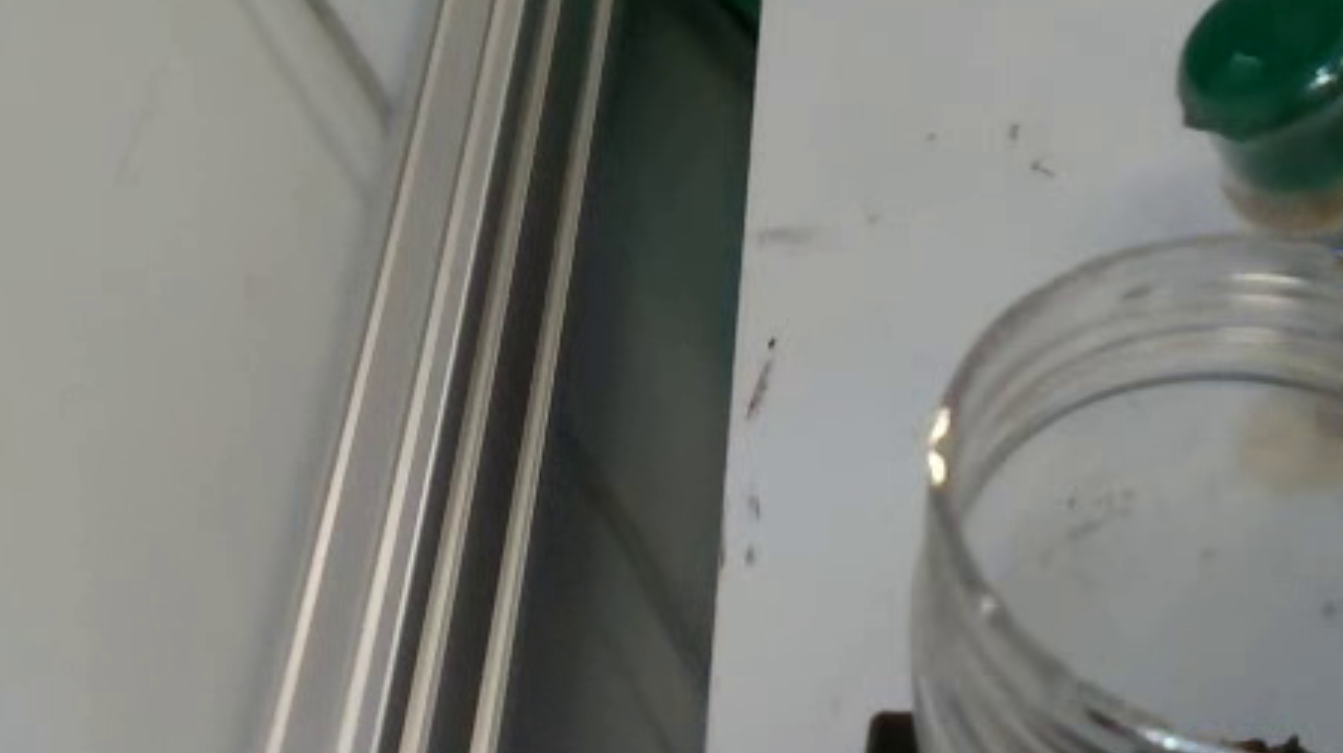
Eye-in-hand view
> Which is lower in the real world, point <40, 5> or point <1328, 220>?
Of point <40, 5> and point <1328, 220>, point <1328, 220> is lower.
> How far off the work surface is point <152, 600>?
Relative to the work surface, the height of point <152, 600> is 26 mm.
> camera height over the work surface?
The lens's height over the work surface is 323 mm.
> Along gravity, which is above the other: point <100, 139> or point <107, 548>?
Of point <100, 139> and point <107, 548>, point <100, 139> is higher.
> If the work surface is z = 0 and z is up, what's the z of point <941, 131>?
Relative to the work surface, the height of point <941, 131> is 0 mm.
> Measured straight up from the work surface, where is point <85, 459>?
Relative to the work surface, the height of point <85, 459> is 62 mm.
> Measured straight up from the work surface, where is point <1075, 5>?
Measured up from the work surface, point <1075, 5> is at 0 mm.
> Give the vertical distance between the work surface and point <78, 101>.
Relative to the work surface, the height of point <78, 101> is 104 mm.
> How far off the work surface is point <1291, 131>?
Point <1291, 131> is 97 mm above the work surface.
